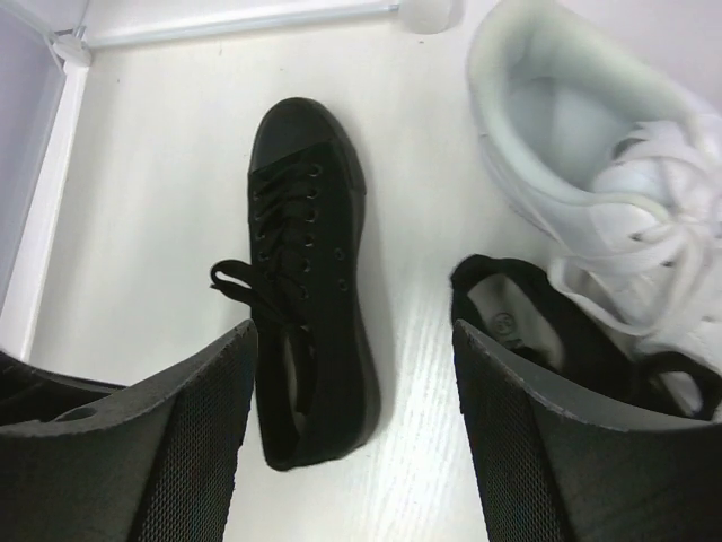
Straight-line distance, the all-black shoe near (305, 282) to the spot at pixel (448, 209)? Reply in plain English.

The distance separating the all-black shoe near (305, 282) and the spot at pixel (448, 209) is roughly 10.6 centimeters.

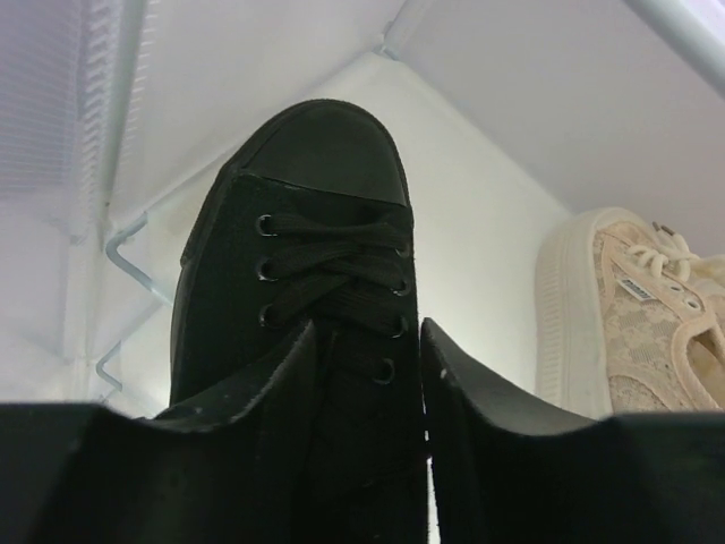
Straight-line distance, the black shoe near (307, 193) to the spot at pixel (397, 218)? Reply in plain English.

The distance separating the black shoe near (307, 193) and the spot at pixel (397, 218) is roughly 3.2 centimeters.

